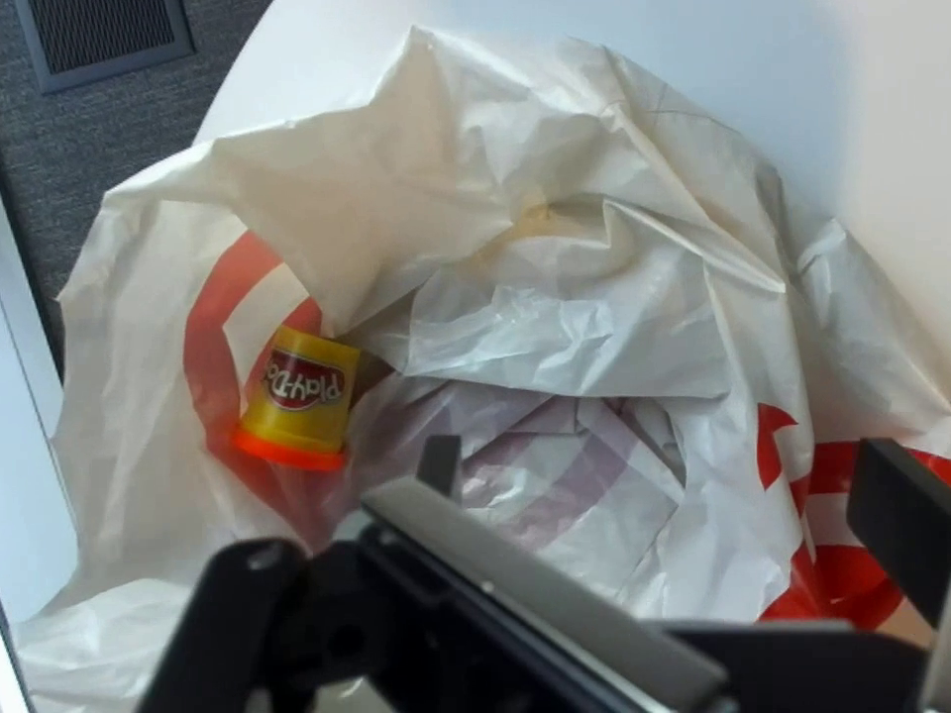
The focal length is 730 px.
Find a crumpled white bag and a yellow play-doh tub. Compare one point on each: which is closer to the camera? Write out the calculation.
Crumpled white bag: at (519, 130), depth ≈ 26.8 cm
Yellow play-doh tub: at (298, 397), depth ≈ 31.4 cm
Depths: 26.8 < 31.4
Answer: crumpled white bag
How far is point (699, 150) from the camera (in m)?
0.274
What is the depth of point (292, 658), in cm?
9.5
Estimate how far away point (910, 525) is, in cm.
13.9
